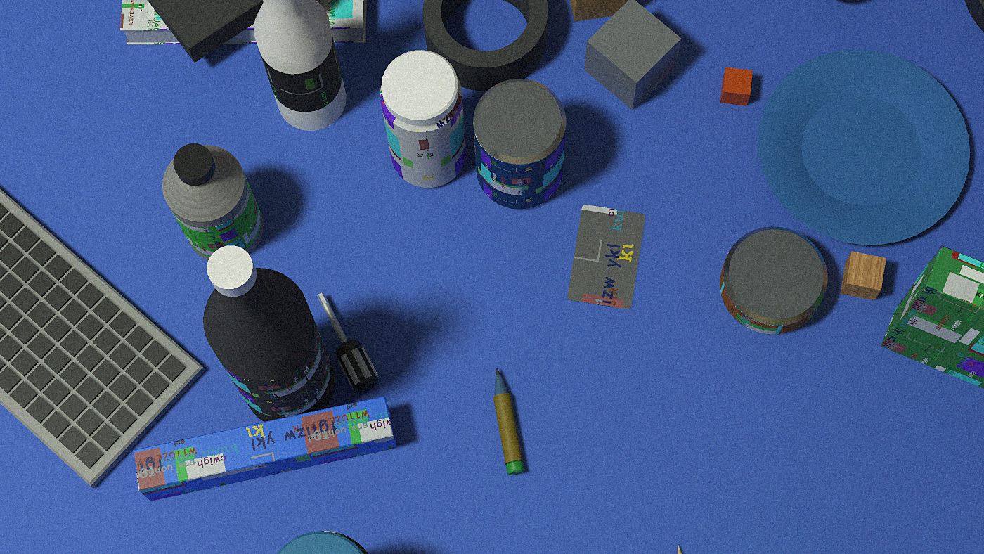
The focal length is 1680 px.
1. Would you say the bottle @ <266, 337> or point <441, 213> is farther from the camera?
point <441, 213>
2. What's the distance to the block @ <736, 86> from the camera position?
1.43 m
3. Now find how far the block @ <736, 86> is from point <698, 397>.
0.27 m
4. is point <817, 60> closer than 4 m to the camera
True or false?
true
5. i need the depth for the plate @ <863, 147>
1.43 m
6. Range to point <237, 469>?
1.31 m
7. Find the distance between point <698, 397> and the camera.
1.37 m
